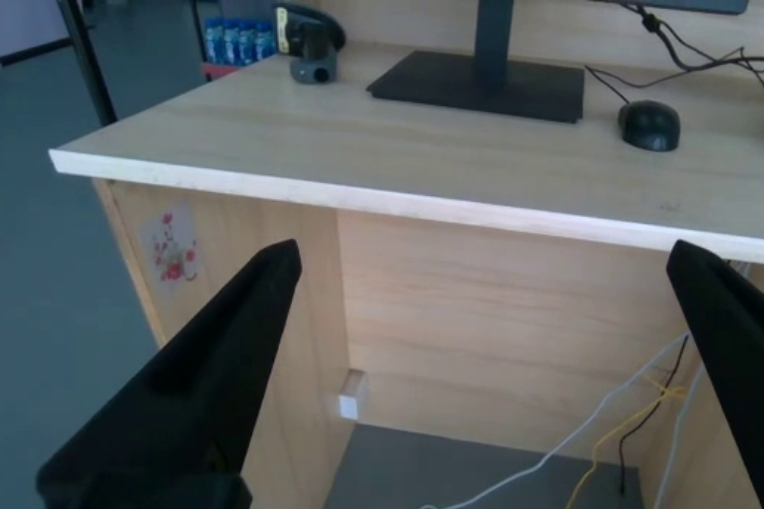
the mouse measured width:
50 mm.
more distant of the mouse / the bottle located at (214, 22):
The bottle.
